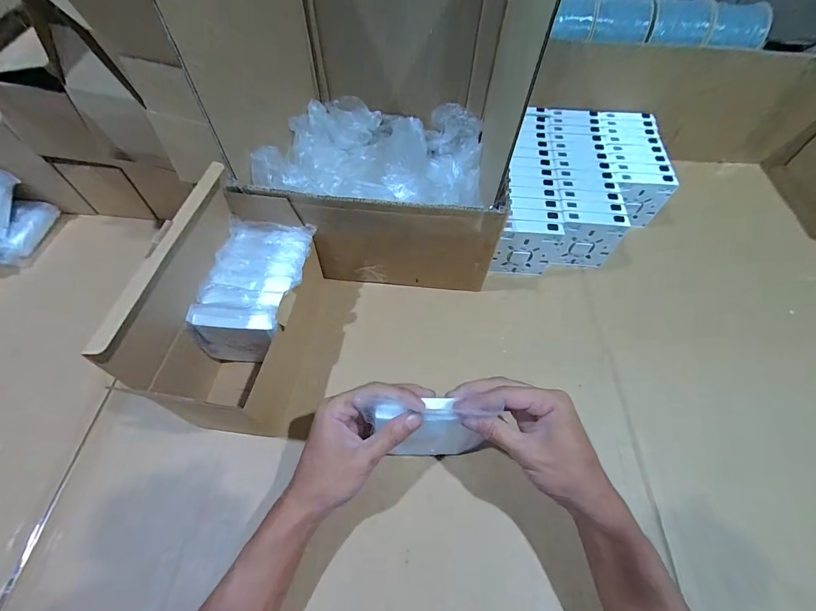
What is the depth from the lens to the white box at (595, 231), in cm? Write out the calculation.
Edge pixels: (549, 265), (623, 205)
Actual span across the view ≈ 13.2 cm
Apparent span = √((623 − 549)² + (265 − 205)²) = 95 px
Focal length ≈ 360 px
Depth = focal length × actual span ÷ apparent span = 360 × 13.2 ÷ 95 = 50.0 cm
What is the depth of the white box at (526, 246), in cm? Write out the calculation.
Edge pixels: (497, 242), (562, 242)
Actual span across the view ≈ 8.7 cm
Apparent span = 562 − 497 = 65 px
Depth = focal length × actual span ÷ apparent span = 360 × 8.7 ÷ 65 = 48.2 cm
